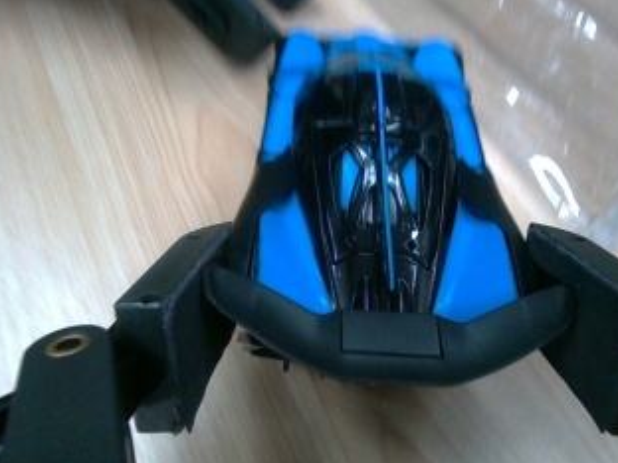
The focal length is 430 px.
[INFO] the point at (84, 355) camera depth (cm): 6.1
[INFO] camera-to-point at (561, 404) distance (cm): 11.5
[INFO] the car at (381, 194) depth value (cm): 8.7
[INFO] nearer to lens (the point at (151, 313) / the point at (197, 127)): point at (151, 313)
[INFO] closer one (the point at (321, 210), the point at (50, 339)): point at (50, 339)
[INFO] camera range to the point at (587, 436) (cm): 11.1
